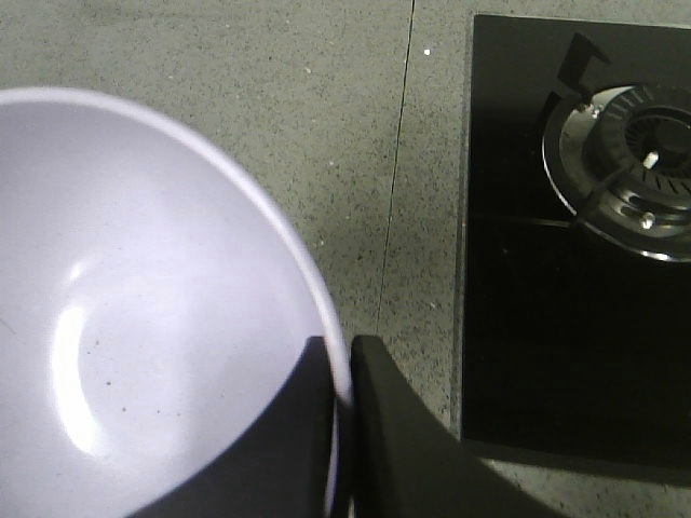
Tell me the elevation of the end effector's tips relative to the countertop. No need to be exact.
24 centimeters
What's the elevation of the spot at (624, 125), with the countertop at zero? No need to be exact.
3 centimeters
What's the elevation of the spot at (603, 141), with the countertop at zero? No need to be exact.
4 centimeters
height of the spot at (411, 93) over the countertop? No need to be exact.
0 centimeters
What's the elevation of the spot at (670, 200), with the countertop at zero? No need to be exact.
3 centimeters
